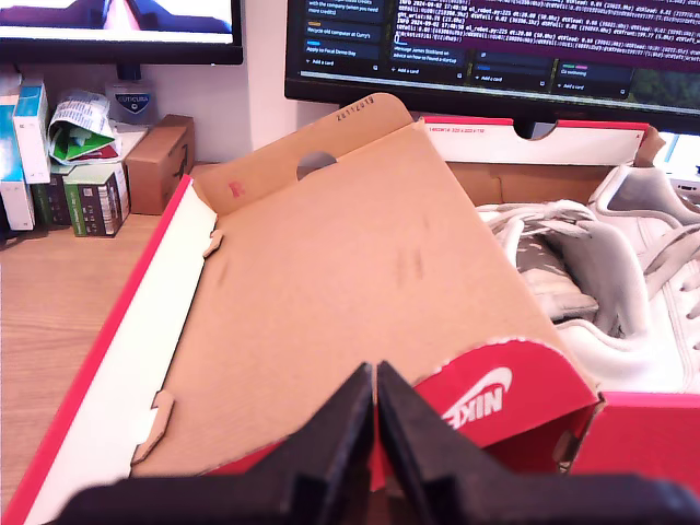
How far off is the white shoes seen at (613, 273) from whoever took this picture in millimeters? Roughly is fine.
It's about 288 mm away.
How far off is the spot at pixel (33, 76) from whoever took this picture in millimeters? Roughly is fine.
It's about 443 mm away.
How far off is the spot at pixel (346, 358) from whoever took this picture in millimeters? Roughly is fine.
It's about 218 mm away.
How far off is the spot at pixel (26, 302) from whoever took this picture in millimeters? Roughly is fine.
It's about 340 mm away.
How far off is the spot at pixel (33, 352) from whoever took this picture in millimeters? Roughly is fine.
It's about 300 mm away.
